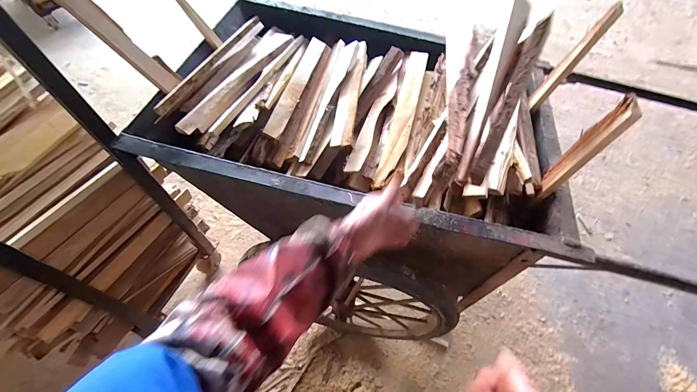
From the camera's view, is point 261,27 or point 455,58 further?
point 261,27

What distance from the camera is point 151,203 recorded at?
1053mm

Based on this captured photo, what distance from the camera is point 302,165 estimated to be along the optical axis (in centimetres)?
80.8

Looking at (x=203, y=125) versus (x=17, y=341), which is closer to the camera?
(x=203, y=125)

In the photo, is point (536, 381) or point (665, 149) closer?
point (536, 381)

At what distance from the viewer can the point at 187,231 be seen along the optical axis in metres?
1.237

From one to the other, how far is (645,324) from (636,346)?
10.6 centimetres

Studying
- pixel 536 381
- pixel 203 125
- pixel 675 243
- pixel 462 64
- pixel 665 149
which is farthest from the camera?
pixel 665 149

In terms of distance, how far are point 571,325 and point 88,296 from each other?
5.592ft

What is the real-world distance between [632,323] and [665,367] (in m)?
0.161

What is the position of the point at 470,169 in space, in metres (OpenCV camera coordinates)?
(0.186, -0.040, 0.501)

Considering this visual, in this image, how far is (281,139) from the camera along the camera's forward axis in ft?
2.721

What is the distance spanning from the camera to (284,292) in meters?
0.373

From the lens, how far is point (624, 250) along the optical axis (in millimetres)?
1500

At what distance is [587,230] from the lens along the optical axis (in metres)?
1.558

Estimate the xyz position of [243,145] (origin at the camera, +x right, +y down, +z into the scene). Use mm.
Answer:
(-269, -128, 843)

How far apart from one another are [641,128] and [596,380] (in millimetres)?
1504

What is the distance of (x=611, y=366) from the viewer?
1.231m

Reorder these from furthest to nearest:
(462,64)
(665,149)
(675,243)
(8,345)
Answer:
(665,149) → (675,243) → (8,345) → (462,64)

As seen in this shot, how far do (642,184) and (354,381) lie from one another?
1.765m

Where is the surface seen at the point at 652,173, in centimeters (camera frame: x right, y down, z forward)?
(162.3, -12.2, 175.4)

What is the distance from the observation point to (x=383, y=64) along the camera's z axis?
98.0 cm

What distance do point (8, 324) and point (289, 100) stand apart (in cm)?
86.8
